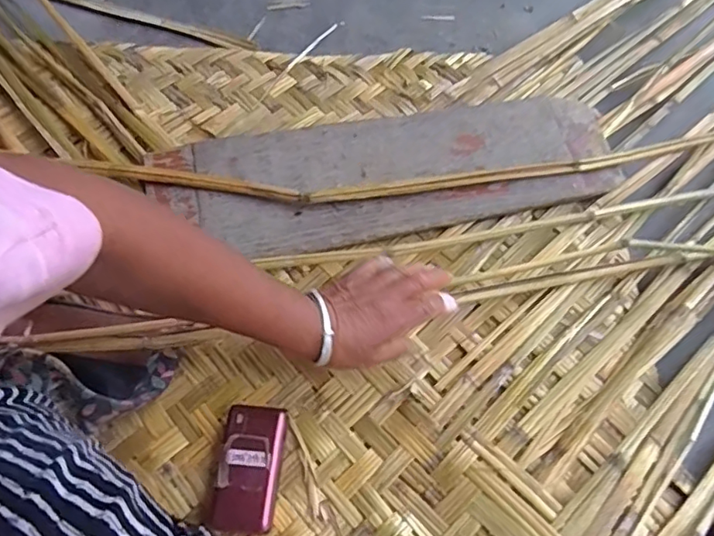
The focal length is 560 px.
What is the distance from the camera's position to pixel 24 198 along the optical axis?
0.704 ft

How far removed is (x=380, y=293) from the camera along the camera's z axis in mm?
511

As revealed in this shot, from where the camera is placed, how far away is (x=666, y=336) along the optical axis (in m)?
0.609

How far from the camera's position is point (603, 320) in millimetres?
617

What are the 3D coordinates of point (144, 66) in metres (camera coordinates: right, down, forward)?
(-0.297, -0.282, 0.784)

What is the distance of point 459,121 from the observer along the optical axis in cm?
70.8

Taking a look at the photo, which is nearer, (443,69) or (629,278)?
(629,278)

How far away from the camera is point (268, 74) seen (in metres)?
0.779

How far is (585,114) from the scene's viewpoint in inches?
28.99

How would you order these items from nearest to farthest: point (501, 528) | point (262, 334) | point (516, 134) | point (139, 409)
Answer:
1. point (262, 334)
2. point (501, 528)
3. point (139, 409)
4. point (516, 134)

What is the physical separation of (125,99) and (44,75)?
0.137m

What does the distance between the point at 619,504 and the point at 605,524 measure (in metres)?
0.023

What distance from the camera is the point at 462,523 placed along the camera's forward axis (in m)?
0.510

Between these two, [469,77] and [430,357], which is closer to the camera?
[430,357]

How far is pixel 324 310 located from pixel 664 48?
0.704 meters

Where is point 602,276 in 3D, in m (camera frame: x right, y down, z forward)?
(0.279, 0.009, 0.637)

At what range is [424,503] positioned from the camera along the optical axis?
0.523 metres

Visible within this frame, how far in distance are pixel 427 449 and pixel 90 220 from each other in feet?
1.348

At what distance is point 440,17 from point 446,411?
0.624 metres

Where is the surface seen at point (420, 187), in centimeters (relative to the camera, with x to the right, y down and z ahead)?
(7.5, -9.3, 65.4)

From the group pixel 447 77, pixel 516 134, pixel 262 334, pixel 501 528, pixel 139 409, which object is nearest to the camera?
pixel 262 334

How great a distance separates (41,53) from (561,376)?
81.7cm
